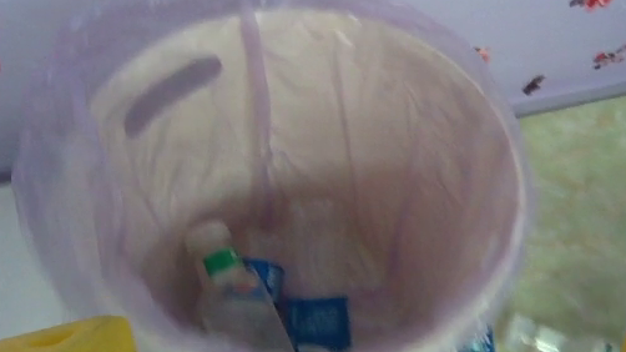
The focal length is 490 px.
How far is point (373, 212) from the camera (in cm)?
51.2
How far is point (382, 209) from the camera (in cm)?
49.8
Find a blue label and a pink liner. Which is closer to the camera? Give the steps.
Blue label: at (266, 276), depth: about 47.7 cm
Pink liner: at (395, 146), depth: about 43.3 cm
Depths: 43.3 < 47.7
Closer: pink liner
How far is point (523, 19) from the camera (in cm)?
64.2
